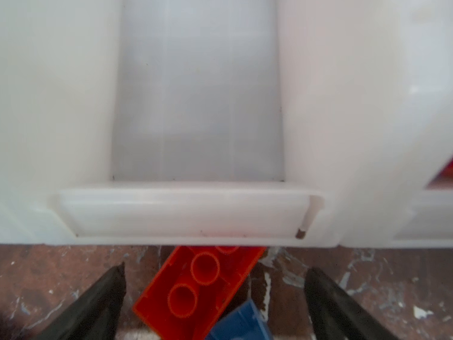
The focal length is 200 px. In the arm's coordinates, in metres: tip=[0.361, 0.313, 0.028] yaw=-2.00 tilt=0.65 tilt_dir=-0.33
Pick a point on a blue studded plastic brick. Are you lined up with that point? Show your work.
Blue studded plastic brick: pixel (242, 325)
Where the gripper would land, going straight down: (209, 277)
Offset right in the image ≈ 0.015 m
Offset up in the image ≈ -0.023 m
Image right, in the arm's axes = (cos(yaw), sin(yaw)) = (cos(-2.00), sin(-2.00)) = (-0.416, -0.909)
Image up, in the arm's axes = (-sin(yaw), cos(yaw)) = (0.909, -0.416)
Move = offset right × image right + offset up × image up = 0.015 × (-0.416, -0.909) + (-0.023) × (0.909, -0.416) = (-0.027, -0.004) m
Goal = tip + move = (0.361, 0.313) + (-0.027, -0.004) = (0.334, 0.309) m
Distance to move = √((-0.027)² + (-0.004)²) = 0.027 m
Lined up (within 0.02 m)? 0.027 ≥ 0.02, so no
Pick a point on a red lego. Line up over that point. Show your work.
Red lego: pixel (180, 305)
Where the gripper would land, going straight down: (209, 277)
Offset right in the image ≈ -0.014 m
Offset up in the image ≈ -0.011 m
Image right, in the arm's axes = (cos(yaw), sin(yaw)) = (cos(-2.00), sin(-2.00)) = (-0.416, -0.909)
Image up, in the arm's axes = (-sin(yaw), cos(yaw)) = (0.909, -0.416)
Move = offset right × image right + offset up × image up = -0.014 × (-0.416, -0.909) + (-0.011) × (0.909, -0.416) = (-0.004, 0.017) m
Goal = tip + move = (0.361, 0.313) + (-0.004, 0.017) = (0.357, 0.330) m
Distance to move = √((-0.004)² + 0.017²) = 0.017 m
Already lined up (within 0.02 m)? 0.017 < 0.02, so yes
